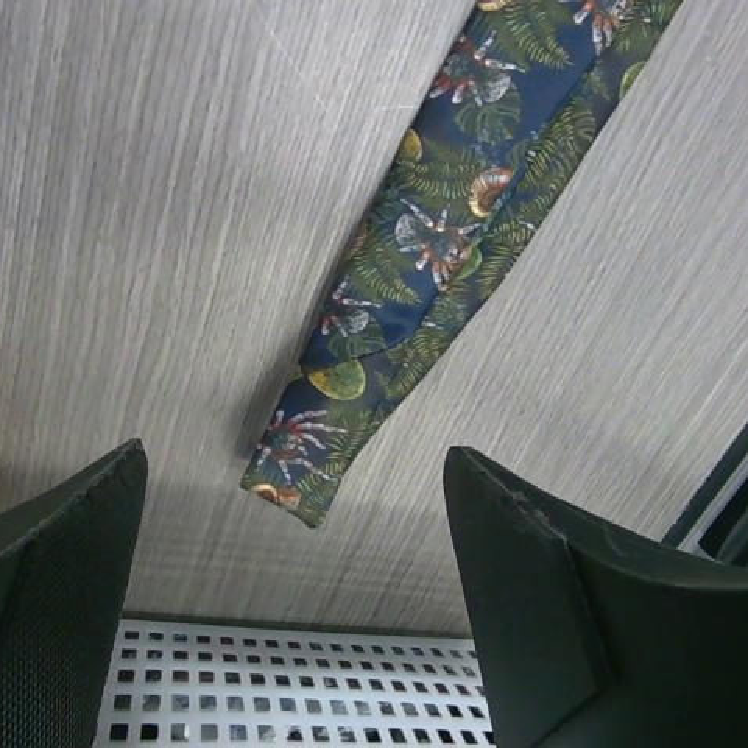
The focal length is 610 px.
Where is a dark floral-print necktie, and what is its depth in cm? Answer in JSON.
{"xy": [536, 74], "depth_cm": 19.9}
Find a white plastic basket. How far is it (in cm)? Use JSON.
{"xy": [186, 684], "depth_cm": 23.7}
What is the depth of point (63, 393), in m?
0.232
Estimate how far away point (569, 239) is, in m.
0.235
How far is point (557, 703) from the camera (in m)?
0.086
